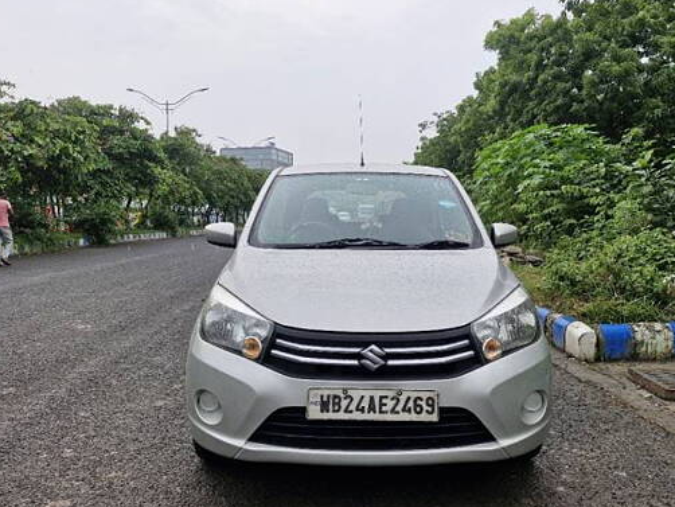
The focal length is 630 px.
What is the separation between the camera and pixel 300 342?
7.79 ft

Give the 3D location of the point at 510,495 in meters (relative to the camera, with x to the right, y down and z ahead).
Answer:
(0.72, 1.00, 2.61)

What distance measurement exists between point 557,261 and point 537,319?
4.40 m

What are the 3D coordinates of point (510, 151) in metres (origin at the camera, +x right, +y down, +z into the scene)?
(3.09, -1.83, 11.19)

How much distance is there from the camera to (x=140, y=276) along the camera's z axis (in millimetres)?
10784

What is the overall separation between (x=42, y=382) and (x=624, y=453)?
11.8 feet

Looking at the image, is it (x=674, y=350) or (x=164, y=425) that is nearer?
(x=164, y=425)

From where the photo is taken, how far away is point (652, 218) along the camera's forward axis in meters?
7.51

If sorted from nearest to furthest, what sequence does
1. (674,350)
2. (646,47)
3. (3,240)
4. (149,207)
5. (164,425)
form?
(164,425), (674,350), (3,240), (646,47), (149,207)

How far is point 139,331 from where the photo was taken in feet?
19.5

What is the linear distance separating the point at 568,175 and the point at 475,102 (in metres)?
22.3

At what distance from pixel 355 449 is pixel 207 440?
594mm

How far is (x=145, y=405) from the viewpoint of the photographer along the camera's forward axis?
380cm

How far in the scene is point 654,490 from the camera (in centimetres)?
268

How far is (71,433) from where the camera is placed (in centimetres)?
334

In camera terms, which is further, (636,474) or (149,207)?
(149,207)

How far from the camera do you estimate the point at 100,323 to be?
21.0 ft

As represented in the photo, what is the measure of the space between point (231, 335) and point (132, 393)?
6.09 feet

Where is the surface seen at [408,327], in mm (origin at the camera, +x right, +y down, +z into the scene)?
(264, 276, 2354)

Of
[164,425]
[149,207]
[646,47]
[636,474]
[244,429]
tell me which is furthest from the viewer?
[149,207]

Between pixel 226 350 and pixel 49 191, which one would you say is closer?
pixel 226 350

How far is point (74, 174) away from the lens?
18.5 meters

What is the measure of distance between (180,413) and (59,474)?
866 mm
